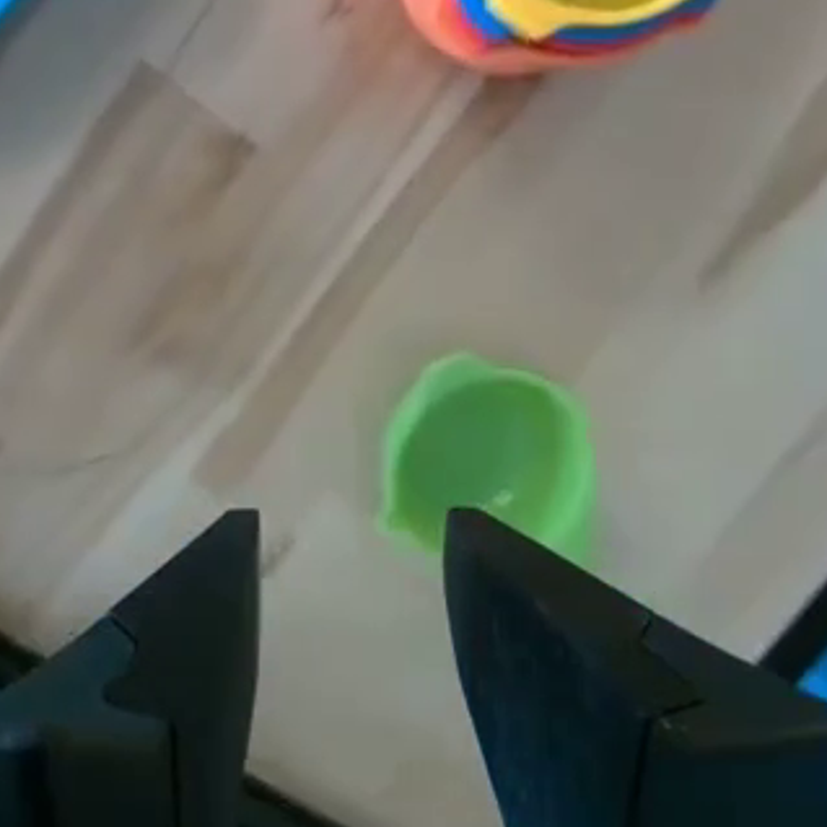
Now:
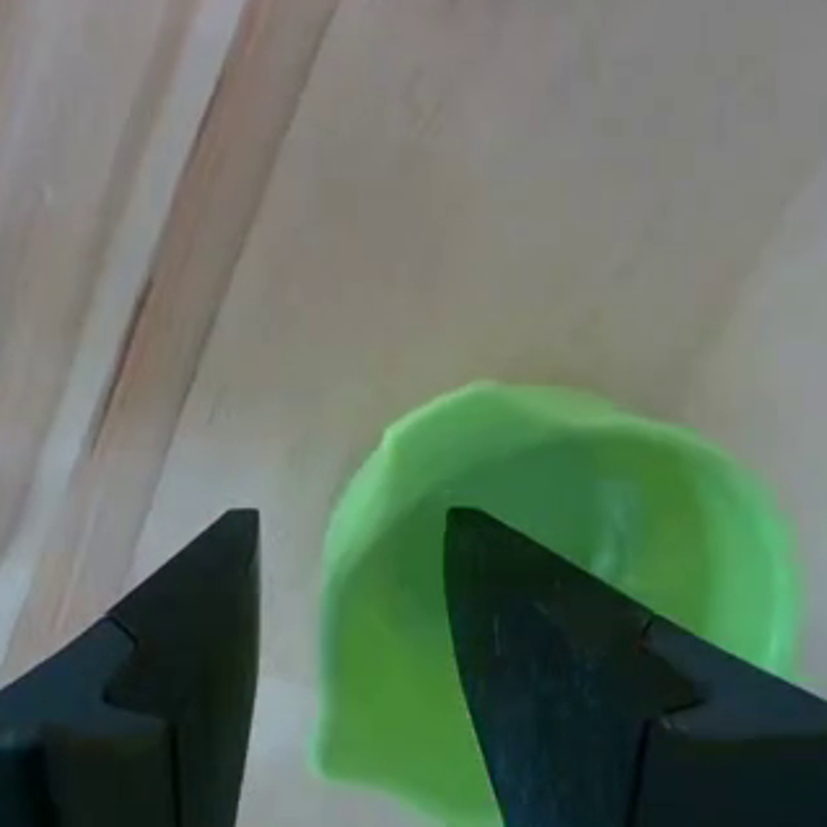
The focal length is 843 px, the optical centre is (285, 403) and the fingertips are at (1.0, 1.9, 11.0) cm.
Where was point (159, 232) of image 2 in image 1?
[349, 258]
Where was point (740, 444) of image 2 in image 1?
[583, 395]
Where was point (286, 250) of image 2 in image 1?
[404, 279]
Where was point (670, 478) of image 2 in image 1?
[544, 411]
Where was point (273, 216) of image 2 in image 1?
[402, 263]
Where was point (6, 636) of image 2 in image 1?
[214, 438]
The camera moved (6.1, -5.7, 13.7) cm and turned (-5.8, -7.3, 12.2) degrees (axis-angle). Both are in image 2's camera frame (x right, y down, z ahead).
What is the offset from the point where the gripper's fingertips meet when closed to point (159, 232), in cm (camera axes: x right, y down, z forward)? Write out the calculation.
Match in image 1: (349, 258)
Lens distortion: small
Without the rotation = (349, 258) rotated by (5.8, 7.3, -12.2) degrees = (418, 143)
Disparity in x = 418 − 159 = 259 px
Pixels from centre = 418 − 285 = 133 px
Depth = (focal length × move right − pixels from centre × move ahead) ÷ disparity = (843 × 6.1 − 133 × 13.7) ÷ 259 = (5142.3 − 1822.1) ÷ 259 = 3320.2 ÷ 259 = 12.8 cm
Right of the camera = (x − centre x) × depth ÷ focal length = (159 − 285) × 12.8 ÷ 843 = -1.9 cm
Down from the camera = (y − centre y) × depth ÷ focal length = (232 − 403) × 12.8 ÷ 843 = -2.6 cm
Offset = (right, down, depth) − fingertips = (-1.9, -2.6, 12.8) − (1.0, 1.9, 11.0) = (-2.9, -4.5, 1.8) cm
Would closing now pinch that exact spot? no
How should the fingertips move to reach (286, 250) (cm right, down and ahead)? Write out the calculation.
Match in image 1: (404, 279)
Lens distortion: small
Without the rotation = (404, 279) rotated by (5.8, 7.3, -12.2) degrees = (479, 151)
Disparity in x = 479 − 286 = 193 px
Pixels from centre = 479 − 285 = 194 px
Depth = (focal length × move right − pixels from centre × move ahead) ÷ disparity = (843 × 6.1 − 194 × 13.7) ÷ 193 = (5142.3 − 2657.8) ÷ 193 = 2484.5 ÷ 193 = 12.9 cm
Right of the camera = (x − centre x) × depth ÷ focal length = (286 − 285) × 12.9 ÷ 843 = 0.0 cm
Down from the camera = (y − centre y) × depth ÷ focal length = (250 − 403) × 12.9 ÷ 843 = -2.3 cm
Offset = (right, down, depth) − fingertips = (0.0, -2.3, 12.9) − (1.0, 1.9, 11.0) = (-1.0, -4.2, 1.9) cm
Would closing now pinch that exact spot? no
